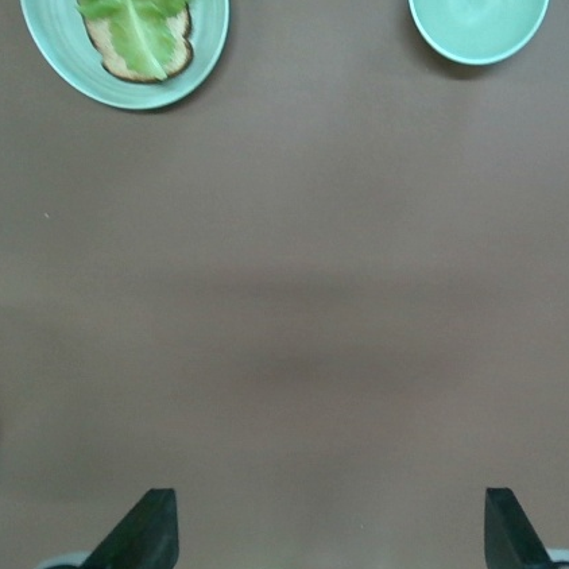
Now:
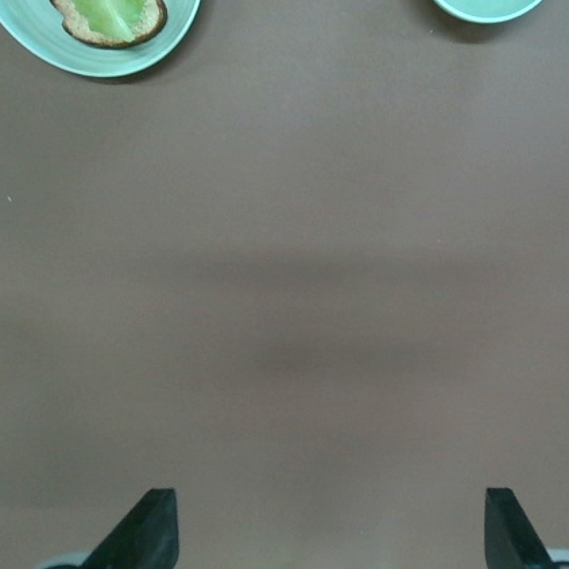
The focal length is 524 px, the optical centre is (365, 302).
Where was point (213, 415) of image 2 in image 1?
[226, 415]
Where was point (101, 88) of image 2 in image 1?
[133, 118]
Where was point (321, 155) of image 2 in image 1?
[328, 178]
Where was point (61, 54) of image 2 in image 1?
[99, 89]
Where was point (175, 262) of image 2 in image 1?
[195, 273]
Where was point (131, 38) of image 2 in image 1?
[163, 76]
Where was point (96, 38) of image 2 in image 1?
[130, 75]
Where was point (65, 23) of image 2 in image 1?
[104, 62]
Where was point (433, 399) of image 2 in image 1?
[429, 401]
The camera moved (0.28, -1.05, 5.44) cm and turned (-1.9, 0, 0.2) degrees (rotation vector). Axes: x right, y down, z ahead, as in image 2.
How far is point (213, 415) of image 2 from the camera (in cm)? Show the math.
Match in image 1: (226, 415)
Lens distortion: small
Without the rotation = (226, 415) rotated by (1.9, 0, -0.2) degrees = (227, 397)
Disparity in y = 397 - 415 = -18 px
Pixels from centre = 397 - 302 = 95 px
Depth = (focal length × move down - pixels from centre × move ahead) / disparity = (524 × (-1.05) - 95 × 5.44) / (-18) = (-550.2 - 516.8) / (-18) = -1067 / (-18) = 59.3 cm
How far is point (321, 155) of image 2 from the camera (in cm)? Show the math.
Match in image 1: (328, 178)
Lens distortion: small
Without the rotation = (328, 178) rotated by (1.9, 0, -0.2) degrees = (327, 160)
Disparity in x = 327 - 321 = 6 px, too small to triangulate
Depth by eye ≈ 51.8 cm
